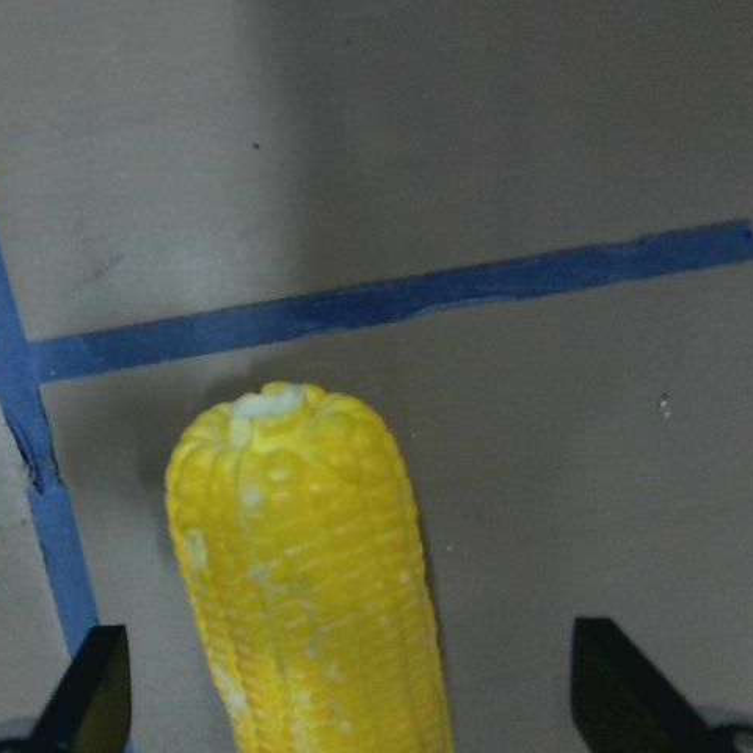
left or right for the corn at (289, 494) left
